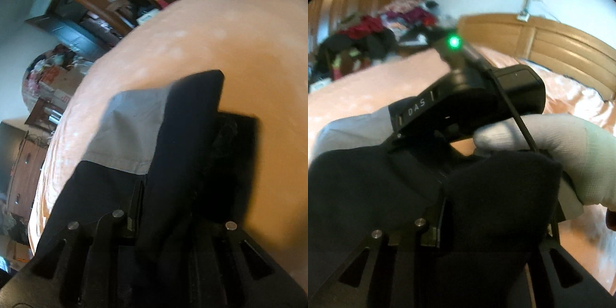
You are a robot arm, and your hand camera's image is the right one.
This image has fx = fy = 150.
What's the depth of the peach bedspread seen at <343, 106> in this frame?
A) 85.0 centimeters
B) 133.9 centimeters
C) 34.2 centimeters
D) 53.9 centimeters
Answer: C) 34.2 centimeters
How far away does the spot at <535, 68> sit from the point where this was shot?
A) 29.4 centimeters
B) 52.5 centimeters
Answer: B) 52.5 centimeters
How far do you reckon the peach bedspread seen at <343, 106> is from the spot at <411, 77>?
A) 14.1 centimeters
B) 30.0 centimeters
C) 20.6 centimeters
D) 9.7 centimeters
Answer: B) 30.0 centimeters
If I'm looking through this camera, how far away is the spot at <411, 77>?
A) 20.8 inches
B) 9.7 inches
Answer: A) 20.8 inches
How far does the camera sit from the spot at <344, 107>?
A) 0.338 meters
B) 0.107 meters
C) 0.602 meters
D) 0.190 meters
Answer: A) 0.338 meters
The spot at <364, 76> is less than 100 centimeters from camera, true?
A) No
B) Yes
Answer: B) Yes
